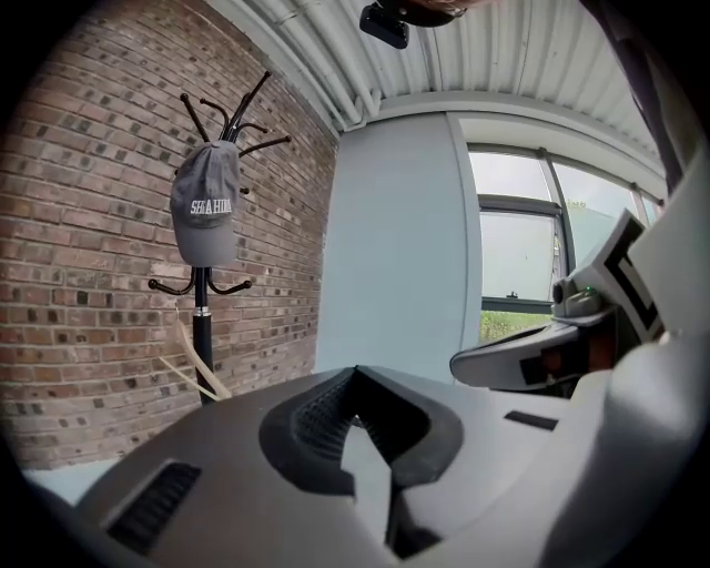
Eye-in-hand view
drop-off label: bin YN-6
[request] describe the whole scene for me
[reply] this is an indoor space with a brick wall on the left, a pale panel in the middle and windows on the right. a black coat rack stands by the bricks with a grey cap hanging on it. grey and black robot parts fill the bottom and right of the view, under a white ribbed ceiling.
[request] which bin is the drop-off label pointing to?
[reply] the label says it should go to bin YN-6.
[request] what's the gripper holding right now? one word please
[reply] nothing
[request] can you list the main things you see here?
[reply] there's a grey cap on a black coat rack, a brick wall, a pale blue wall panel, some windows and parts of a robot.
[request] I want to know how far the surface at (241, 387) is from the cap seen at (205, 217).
[reply] roughly 87 cm
